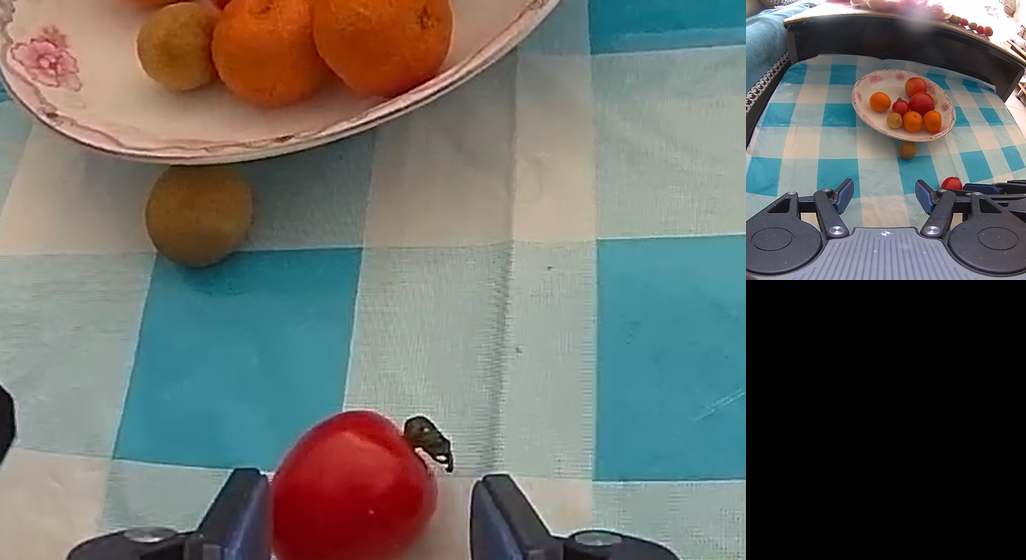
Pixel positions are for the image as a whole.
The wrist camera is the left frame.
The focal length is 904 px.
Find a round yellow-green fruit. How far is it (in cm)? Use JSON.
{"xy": [198, 214], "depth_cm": 21.8}
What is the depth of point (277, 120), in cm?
23.1
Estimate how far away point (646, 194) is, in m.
0.206
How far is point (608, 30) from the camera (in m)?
0.232
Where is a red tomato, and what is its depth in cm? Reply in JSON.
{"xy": [352, 498], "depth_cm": 14.5}
